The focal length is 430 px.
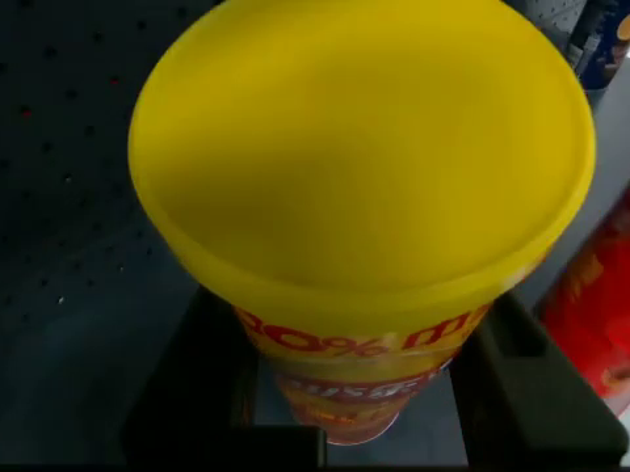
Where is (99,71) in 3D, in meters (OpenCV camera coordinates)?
(-0.135, -0.103, 0.267)

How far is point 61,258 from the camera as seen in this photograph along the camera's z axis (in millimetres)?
321

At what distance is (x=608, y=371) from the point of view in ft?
0.737

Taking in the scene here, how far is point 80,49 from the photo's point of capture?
25.4 cm

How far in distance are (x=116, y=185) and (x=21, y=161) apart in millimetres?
62

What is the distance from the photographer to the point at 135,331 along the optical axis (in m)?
0.327

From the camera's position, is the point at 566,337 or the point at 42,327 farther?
the point at 42,327

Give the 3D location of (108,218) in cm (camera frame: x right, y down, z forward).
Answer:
(-15.9, -1.3, 32.7)

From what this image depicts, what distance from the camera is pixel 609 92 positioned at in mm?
530

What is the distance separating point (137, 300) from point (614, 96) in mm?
591

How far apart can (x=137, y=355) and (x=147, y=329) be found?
0.071 ft

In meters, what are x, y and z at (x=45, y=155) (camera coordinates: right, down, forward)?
(-0.175, -0.052, 0.275)

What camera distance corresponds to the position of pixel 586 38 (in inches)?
19.34

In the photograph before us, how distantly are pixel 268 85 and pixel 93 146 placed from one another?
10.60 inches

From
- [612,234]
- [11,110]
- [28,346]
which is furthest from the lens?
[28,346]

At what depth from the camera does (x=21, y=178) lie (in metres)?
0.274

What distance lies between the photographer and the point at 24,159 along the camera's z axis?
268 mm

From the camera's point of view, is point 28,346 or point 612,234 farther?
point 28,346

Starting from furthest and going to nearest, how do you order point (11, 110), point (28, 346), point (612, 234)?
point (28, 346), point (11, 110), point (612, 234)

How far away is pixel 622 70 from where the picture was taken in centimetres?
55.9

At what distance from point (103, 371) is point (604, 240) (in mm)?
325

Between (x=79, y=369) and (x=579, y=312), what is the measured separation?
1.078 feet
